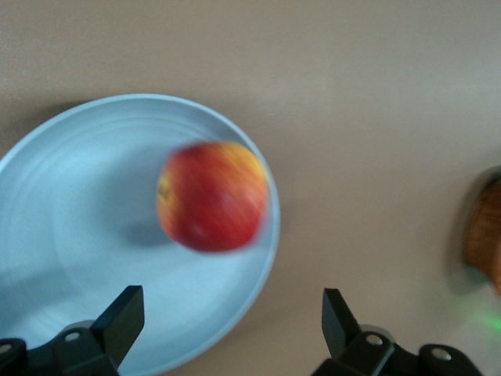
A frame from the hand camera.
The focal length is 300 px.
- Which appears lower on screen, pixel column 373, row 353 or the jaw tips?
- pixel column 373, row 353
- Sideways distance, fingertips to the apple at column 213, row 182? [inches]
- 0.5 in left
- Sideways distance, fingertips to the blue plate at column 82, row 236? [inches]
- 4.0 in left
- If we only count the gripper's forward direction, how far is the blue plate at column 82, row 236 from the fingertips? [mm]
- 37 mm
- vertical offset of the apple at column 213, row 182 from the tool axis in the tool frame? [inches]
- 2.6 in up
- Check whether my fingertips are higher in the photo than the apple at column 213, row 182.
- no
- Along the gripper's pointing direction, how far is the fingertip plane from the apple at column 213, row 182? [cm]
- 1.3 cm
